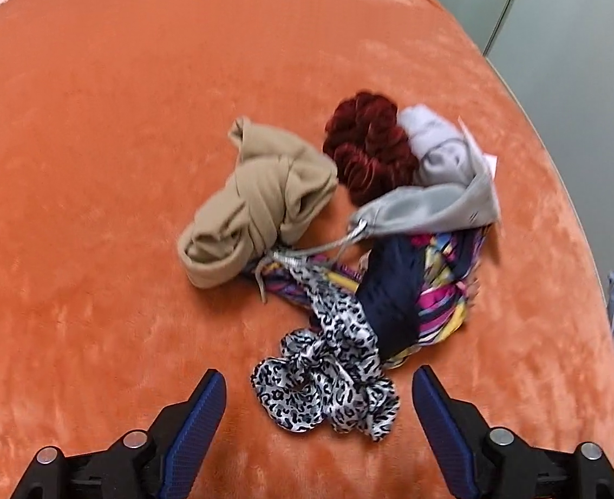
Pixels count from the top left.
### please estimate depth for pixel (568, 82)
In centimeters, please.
Roughly 100.0 cm from the viewpoint.

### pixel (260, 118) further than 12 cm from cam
Yes.

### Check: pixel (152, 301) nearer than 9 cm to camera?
No.

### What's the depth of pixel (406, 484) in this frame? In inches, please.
Pixel (406, 484) sits about 5.0 in away.

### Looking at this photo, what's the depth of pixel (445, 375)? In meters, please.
I'd say 0.162 m.

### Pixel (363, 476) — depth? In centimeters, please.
The camera is 12.8 cm from pixel (363, 476).

